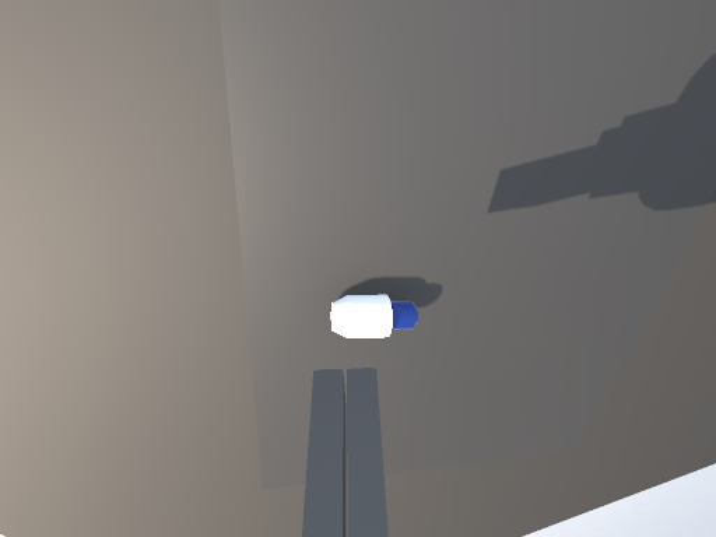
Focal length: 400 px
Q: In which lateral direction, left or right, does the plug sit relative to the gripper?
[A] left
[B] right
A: B
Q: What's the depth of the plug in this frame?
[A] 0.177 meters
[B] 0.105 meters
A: A
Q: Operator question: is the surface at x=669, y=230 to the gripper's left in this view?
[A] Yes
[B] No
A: B
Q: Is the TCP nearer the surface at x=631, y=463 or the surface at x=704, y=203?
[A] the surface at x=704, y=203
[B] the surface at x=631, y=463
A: A
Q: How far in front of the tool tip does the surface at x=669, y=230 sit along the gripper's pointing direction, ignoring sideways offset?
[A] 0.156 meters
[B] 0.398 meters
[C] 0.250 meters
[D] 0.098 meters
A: D
